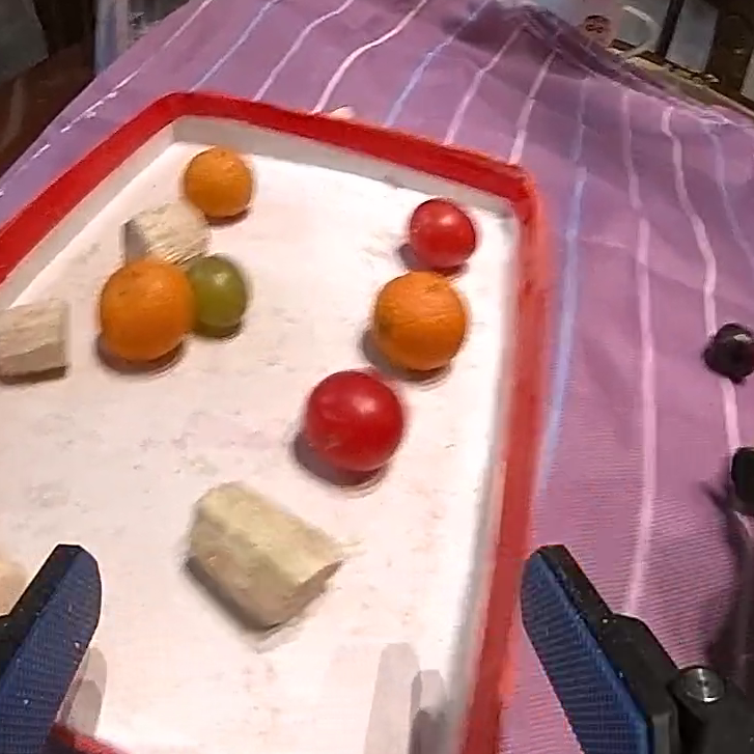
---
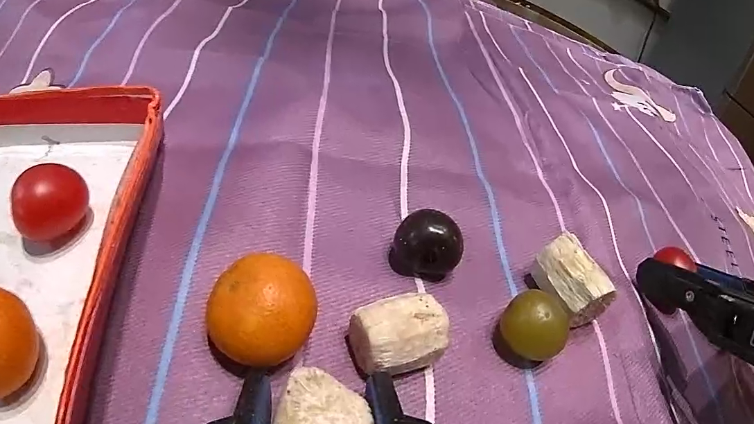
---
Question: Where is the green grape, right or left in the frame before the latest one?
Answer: Left.

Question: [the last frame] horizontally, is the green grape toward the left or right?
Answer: Right.

